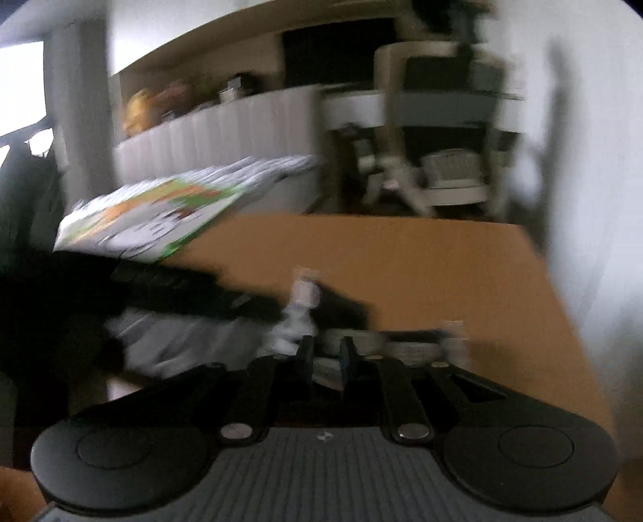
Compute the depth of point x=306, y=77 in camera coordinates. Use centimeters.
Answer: Looks like 147.7 centimeters.
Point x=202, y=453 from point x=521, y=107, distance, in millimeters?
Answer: Roughly 1503 millimeters in a straight line.
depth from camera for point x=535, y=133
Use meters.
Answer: The camera is 0.898 meters from point x=535, y=133.
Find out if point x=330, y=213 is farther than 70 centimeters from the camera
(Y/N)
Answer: Y
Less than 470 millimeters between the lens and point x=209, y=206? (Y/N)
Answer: N
